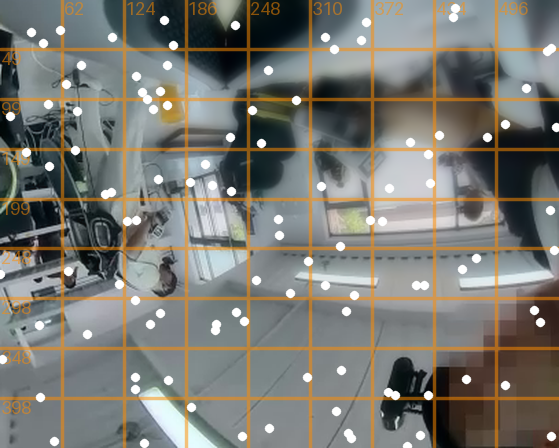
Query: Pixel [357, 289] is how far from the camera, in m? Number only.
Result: 3.20
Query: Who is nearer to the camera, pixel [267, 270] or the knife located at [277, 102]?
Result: knife located at [277, 102]
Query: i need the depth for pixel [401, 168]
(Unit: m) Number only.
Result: 3.79
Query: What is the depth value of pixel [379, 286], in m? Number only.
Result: 3.12
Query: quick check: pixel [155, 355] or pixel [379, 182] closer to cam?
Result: pixel [155, 355]
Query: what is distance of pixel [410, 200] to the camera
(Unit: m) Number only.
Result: 3.88
